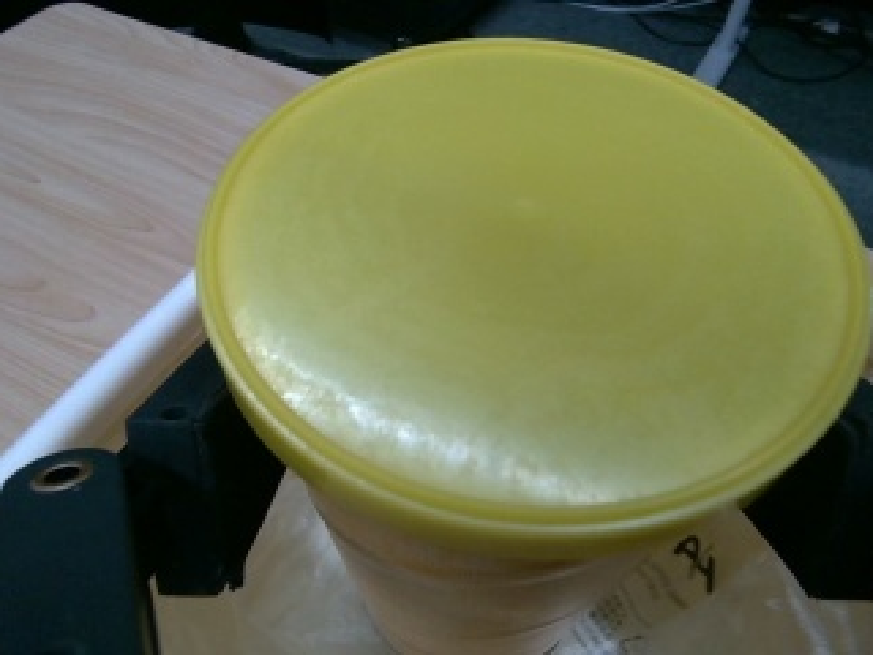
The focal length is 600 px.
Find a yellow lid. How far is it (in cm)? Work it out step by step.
Pixel: (536, 279)
Opposite edges: (203, 298), (868, 298)
Apparent size = 868 − 203 = 665 px
Real size ≈ 7.7 cm
Distance from the camera = focal length × real size / apparent size = 600 × 7.7 / 665 = 6.9 cm
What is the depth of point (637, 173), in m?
0.081
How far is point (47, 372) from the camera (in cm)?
30.0
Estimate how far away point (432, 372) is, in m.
0.063
